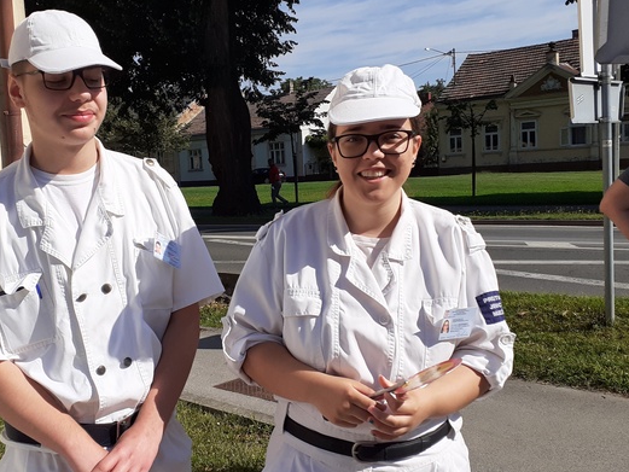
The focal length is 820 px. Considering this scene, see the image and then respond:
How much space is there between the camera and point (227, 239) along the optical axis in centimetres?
1944

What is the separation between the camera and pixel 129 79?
2540 centimetres

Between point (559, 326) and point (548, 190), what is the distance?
26.3 meters

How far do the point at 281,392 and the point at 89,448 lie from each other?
52cm

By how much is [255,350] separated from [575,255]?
12.8 meters

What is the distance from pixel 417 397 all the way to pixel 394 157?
635mm

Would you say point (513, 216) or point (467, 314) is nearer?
point (467, 314)

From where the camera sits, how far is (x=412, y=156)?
2.28 m

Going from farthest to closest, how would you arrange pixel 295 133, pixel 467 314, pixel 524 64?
pixel 524 64 > pixel 295 133 > pixel 467 314

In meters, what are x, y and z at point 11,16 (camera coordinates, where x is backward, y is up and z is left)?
(-6.80, 1.86, 2.56)

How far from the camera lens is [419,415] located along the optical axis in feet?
6.75

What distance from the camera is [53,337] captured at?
2.13m

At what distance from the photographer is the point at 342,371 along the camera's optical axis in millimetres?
2134

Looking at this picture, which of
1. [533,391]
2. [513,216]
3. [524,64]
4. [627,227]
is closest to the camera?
[627,227]

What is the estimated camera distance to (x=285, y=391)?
2146 mm

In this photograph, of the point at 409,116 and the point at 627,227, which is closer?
the point at 409,116

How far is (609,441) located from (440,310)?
11.9 feet

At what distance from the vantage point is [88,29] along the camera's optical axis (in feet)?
7.19

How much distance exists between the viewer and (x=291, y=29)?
28.2m

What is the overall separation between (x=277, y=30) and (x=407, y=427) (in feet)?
89.0

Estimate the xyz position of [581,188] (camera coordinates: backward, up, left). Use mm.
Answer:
(-32445, 1791, -10214)

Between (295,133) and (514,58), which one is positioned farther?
(514,58)

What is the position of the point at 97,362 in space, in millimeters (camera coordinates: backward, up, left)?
(-2136, -338, 580)
